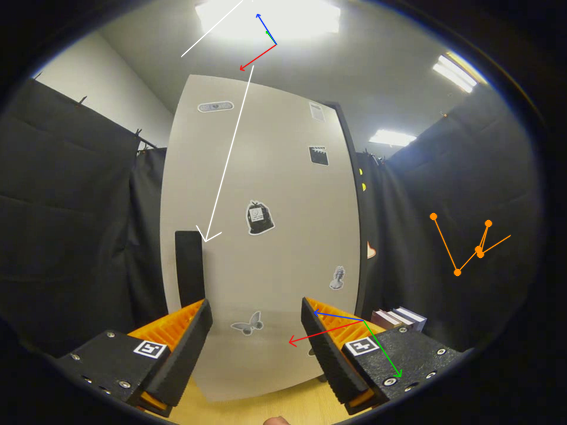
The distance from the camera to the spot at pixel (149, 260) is 68.1 cm.
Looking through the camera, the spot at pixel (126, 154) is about 76.0 cm away.
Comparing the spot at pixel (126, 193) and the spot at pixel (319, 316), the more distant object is the spot at pixel (126, 193).
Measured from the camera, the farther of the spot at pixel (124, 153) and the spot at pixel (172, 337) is the spot at pixel (124, 153).
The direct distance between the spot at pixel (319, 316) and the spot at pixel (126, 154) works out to 122.4 cm.
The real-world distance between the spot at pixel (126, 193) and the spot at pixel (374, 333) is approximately 111.5 cm.
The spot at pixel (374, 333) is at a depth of 7.8 cm.
